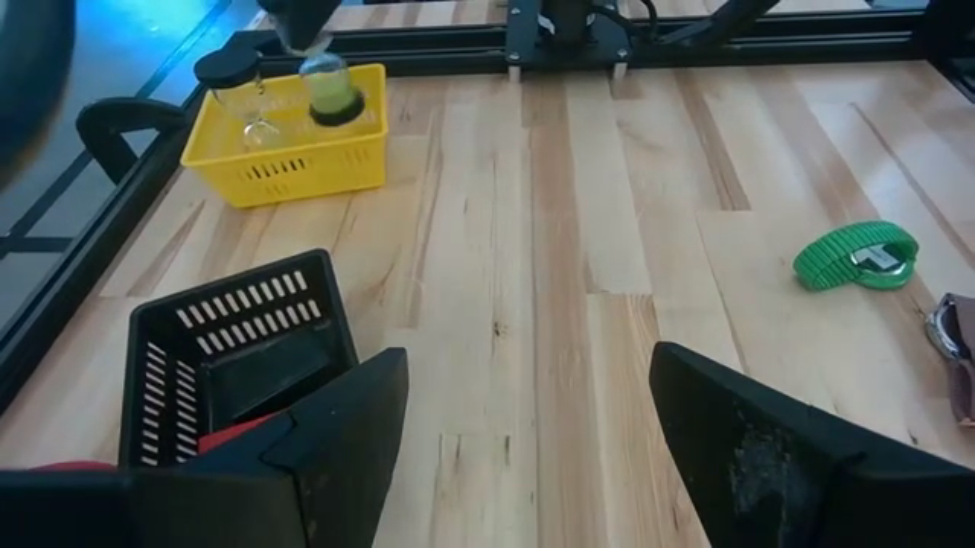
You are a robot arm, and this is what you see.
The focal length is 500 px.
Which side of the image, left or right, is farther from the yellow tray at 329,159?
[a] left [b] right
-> [b] right
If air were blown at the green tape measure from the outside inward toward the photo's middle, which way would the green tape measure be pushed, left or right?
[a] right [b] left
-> [b] left
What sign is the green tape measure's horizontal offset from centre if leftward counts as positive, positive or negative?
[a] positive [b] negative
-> [b] negative
